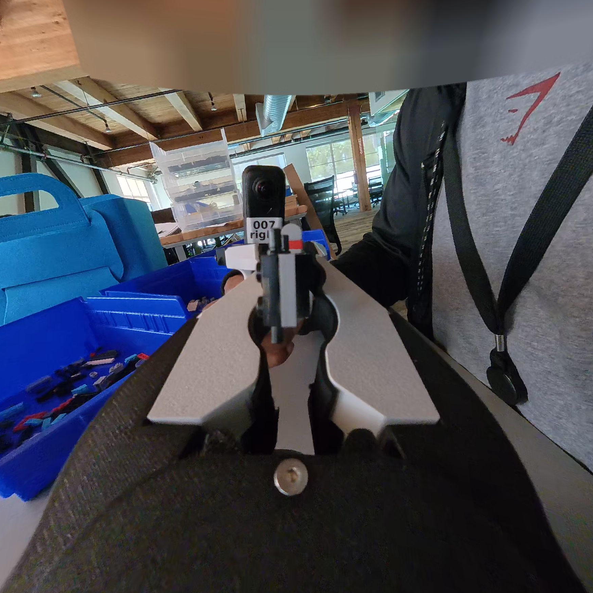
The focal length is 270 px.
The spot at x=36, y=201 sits 4658 millimeters from the camera.
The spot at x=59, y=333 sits 455 millimeters from the camera.
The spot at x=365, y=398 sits 69 millimeters from the camera.
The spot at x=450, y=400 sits 69 millimeters from the camera.
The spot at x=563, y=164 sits 143 millimeters from the camera.
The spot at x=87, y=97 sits 4262 millimeters from the camera.
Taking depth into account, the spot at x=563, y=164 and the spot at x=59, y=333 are 636 millimeters apart.
